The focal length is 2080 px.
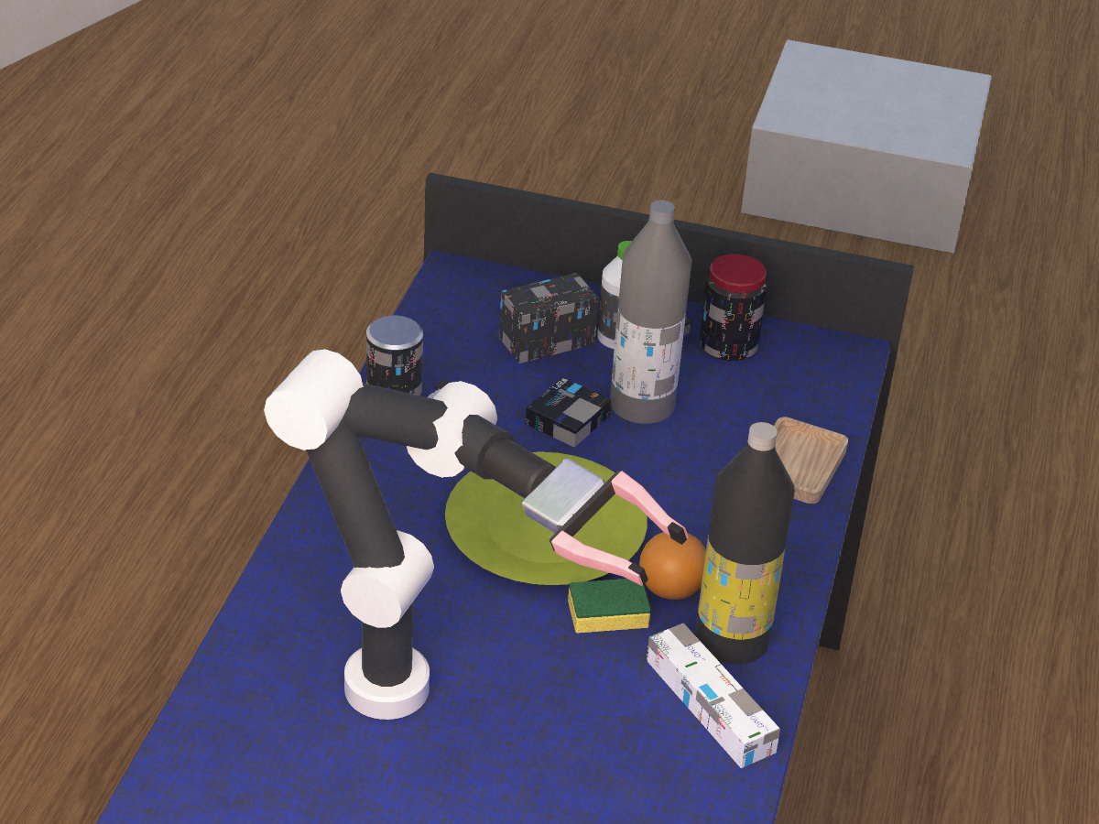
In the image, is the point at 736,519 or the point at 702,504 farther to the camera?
the point at 702,504

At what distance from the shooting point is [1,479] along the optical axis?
11.547 ft

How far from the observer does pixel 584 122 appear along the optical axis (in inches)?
179.57

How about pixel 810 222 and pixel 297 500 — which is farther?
pixel 810 222

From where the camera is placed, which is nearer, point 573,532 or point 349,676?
point 573,532

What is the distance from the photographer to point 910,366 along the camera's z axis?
3913 mm

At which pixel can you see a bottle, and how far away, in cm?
(650, 320), 265.1 cm

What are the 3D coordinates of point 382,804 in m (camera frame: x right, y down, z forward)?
(-0.178, 0.417, 2.215)

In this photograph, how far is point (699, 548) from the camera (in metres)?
2.458

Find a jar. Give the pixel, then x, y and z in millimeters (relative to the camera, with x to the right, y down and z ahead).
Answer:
(733, 307), at (248, -142, 2811)

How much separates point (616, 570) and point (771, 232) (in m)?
2.288

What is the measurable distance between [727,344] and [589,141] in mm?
1726

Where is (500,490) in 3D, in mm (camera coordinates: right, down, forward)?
(-62, 99, 2620)

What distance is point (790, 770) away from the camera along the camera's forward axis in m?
3.097

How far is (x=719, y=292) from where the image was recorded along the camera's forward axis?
2.809 meters

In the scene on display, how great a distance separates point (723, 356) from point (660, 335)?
0.221 m

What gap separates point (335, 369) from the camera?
2122 mm

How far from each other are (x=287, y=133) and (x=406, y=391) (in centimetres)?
186.4

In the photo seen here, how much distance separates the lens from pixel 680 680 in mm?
2347
